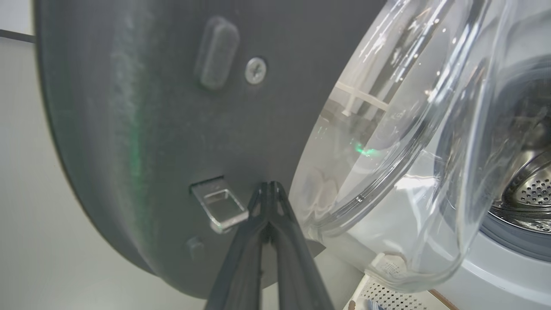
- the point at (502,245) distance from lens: 14.3 inches.
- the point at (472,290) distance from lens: 15.6 inches.
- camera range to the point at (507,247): 14.0 inches.
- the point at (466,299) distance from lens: 16.1 inches.
